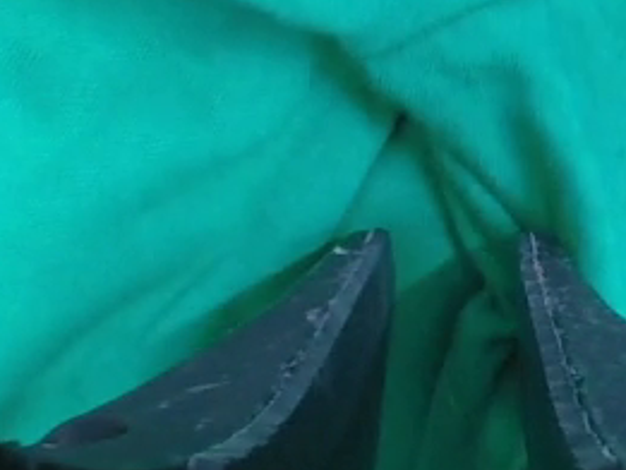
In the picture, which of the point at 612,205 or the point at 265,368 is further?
the point at 612,205

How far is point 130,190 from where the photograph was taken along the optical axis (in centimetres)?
14.0

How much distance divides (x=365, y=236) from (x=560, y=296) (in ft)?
0.132

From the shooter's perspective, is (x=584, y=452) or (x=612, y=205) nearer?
(x=584, y=452)

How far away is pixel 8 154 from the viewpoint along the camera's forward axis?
138 millimetres

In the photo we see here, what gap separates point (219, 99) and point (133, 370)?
42 millimetres

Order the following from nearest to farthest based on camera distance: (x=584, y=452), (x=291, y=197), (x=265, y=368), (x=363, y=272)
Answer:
(x=584, y=452) < (x=265, y=368) < (x=363, y=272) < (x=291, y=197)

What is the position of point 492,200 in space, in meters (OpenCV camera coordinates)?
(0.029, -0.005, 0.148)

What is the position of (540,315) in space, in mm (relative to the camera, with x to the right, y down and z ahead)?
(26, 9, 105)

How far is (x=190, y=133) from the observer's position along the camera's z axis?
142mm

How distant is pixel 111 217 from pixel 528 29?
2.72 inches

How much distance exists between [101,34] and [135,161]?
0.063 ft

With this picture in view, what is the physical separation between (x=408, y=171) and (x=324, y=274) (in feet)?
0.111

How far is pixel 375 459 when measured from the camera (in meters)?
0.139

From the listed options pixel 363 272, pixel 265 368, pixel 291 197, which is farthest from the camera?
pixel 291 197

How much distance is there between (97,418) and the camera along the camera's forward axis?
0.274 feet

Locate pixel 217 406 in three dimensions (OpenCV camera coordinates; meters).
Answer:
(-0.008, 0.015, 0.085)

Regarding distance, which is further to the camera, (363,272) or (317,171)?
(317,171)

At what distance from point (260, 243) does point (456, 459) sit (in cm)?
4.7

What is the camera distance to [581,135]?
0.486 ft

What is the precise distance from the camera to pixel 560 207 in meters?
0.147

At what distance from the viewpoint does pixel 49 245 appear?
13.8 cm

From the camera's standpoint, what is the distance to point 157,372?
14.7 cm
